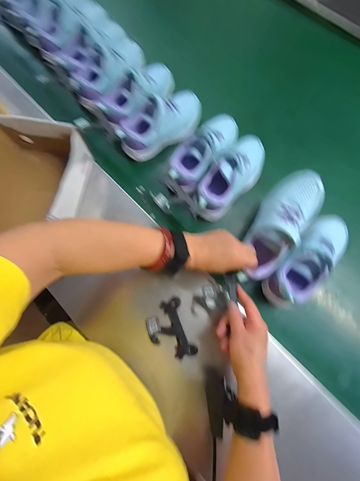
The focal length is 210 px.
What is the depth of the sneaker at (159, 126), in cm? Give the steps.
Edge pixels: (121, 147), (199, 101)
Real size parallel to the image plane ≈ 21.4 cm
Size in pixels = sqrt((199 - 121)^2 + (147 - 101)^2) = 91 px
Distance = focal length * real size / size in pixels = 210 * 21.4 / 91 = 49.4 cm
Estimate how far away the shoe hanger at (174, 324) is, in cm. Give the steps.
Edge pixels: (161, 302), (181, 359)
Real size parallel to the image plane ≈ 11.1 cm
Size in pixels = sqrt((181 - 161)^2 + (359 - 302)^2) = 60 px
Distance = focal length * real size / size in pixels = 210 * 11.1 / 60 = 38.9 cm
